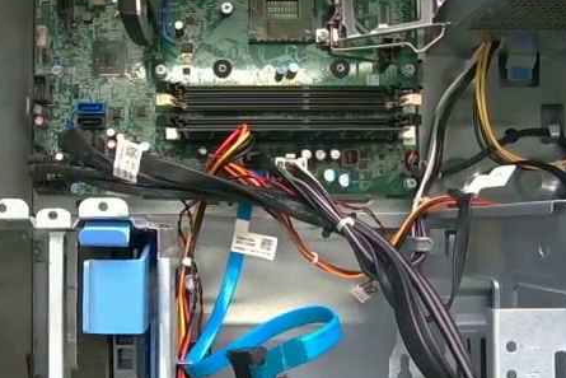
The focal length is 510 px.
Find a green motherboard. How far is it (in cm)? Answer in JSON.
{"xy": [232, 52], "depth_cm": 32.2}
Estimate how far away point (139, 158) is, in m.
0.245
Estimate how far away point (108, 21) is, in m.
0.322
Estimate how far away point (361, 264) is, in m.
0.255
